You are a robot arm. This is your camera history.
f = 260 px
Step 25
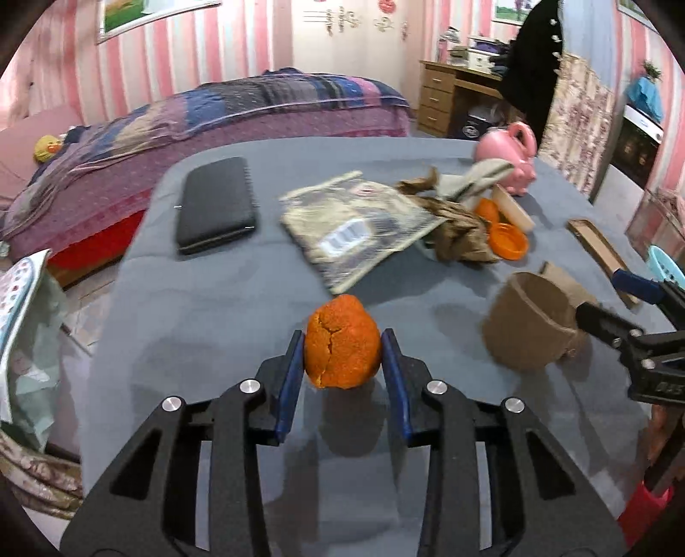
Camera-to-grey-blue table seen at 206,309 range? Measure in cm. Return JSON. {"value_cm": 16.2}
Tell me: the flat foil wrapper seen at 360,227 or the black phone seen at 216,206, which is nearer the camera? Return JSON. {"value": "flat foil wrapper"}
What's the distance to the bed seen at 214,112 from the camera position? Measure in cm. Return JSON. {"value_cm": 76.9}
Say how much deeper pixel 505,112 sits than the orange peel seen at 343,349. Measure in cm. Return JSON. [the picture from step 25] {"value_cm": 144.6}
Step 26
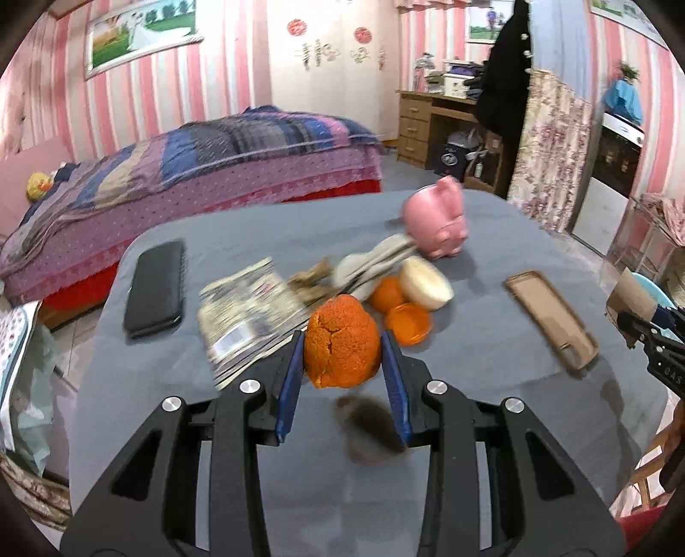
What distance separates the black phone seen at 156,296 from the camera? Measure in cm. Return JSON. {"value_cm": 24.6}
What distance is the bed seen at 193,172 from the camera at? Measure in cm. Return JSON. {"value_cm": 84.2}
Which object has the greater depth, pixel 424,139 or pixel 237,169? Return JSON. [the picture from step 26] {"value": "pixel 424,139"}
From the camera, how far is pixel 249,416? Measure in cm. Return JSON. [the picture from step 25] {"value_cm": 6.4}
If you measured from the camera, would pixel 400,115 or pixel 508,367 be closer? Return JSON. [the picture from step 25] {"value": "pixel 508,367"}
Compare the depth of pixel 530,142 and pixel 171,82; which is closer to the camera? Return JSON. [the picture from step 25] {"value": "pixel 530,142"}
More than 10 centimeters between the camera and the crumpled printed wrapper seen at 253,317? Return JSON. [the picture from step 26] {"value": true}
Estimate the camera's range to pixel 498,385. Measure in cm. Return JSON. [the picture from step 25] {"value_cm": 12.7}
